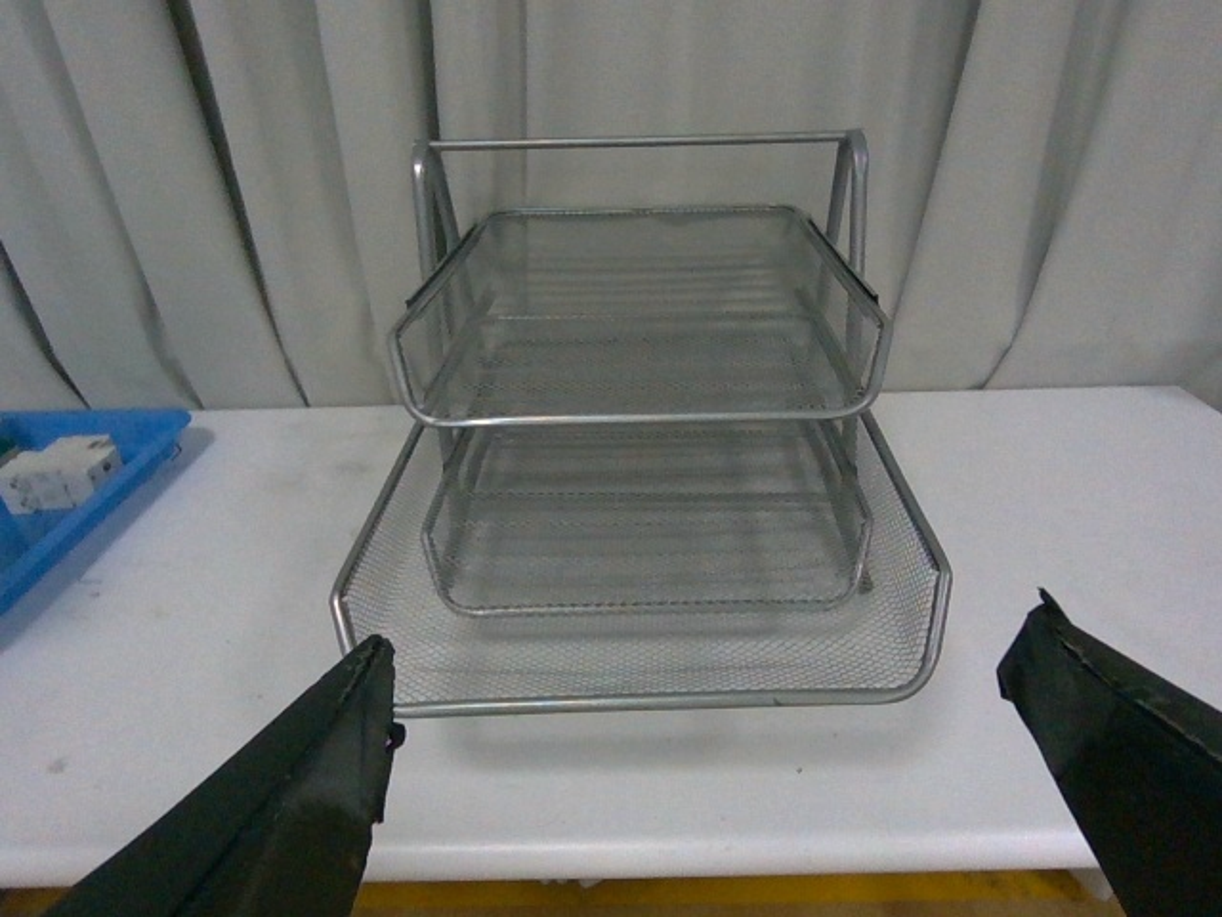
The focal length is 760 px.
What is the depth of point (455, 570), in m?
0.53
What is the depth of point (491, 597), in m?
0.51
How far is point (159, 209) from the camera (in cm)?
62.4
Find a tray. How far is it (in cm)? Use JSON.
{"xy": [694, 314], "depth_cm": 68.8}
